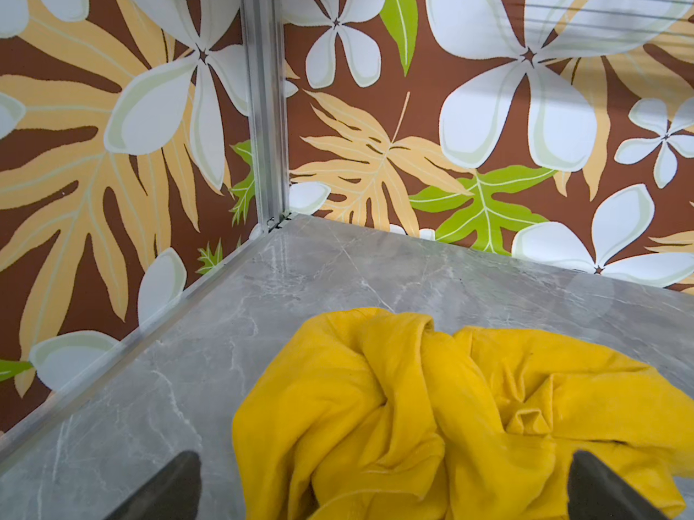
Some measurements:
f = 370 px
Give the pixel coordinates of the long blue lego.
Long blue lego not visible
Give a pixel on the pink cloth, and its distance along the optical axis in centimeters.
Not in this picture
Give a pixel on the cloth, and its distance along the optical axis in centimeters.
(x=458, y=413), 16.4 cm
